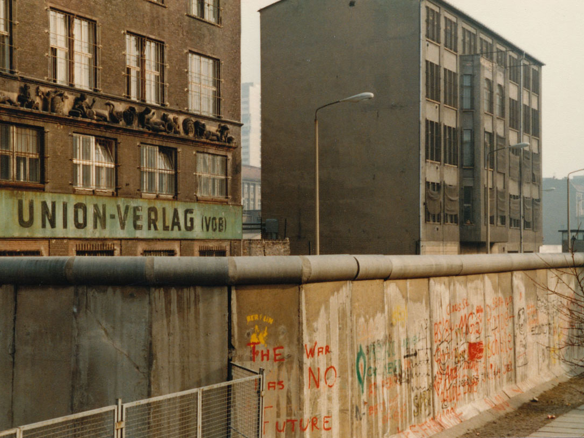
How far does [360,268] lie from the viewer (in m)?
13.4

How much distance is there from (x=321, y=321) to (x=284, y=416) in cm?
188

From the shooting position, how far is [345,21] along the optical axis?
47.9 metres

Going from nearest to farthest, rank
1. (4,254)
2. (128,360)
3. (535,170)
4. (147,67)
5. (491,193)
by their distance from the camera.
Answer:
(128,360) → (4,254) → (147,67) → (491,193) → (535,170)

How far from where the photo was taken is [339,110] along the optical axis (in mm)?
48226

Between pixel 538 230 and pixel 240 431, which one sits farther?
pixel 538 230

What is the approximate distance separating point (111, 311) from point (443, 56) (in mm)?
43146

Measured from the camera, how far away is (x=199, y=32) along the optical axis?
33316mm

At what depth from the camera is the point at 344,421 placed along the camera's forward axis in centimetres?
1302

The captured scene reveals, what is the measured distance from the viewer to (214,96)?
3434cm

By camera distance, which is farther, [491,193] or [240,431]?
[491,193]

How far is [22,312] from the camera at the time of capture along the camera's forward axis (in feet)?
39.4

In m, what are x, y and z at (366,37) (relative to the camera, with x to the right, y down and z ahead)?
(5.37, -13.03, 47.31)

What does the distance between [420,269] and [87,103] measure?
17436mm

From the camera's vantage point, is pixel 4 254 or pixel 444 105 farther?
pixel 444 105

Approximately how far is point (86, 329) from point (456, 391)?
393 inches

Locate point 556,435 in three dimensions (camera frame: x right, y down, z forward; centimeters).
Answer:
(646, 528, 1605)

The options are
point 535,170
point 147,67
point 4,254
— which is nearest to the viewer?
point 4,254

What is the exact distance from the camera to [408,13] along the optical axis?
46.5 meters

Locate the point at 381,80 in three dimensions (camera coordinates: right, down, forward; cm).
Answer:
(638, -984, 4677)

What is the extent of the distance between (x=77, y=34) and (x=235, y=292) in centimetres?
1967

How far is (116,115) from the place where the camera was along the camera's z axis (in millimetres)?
28604

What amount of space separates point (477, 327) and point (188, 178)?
17.7 m
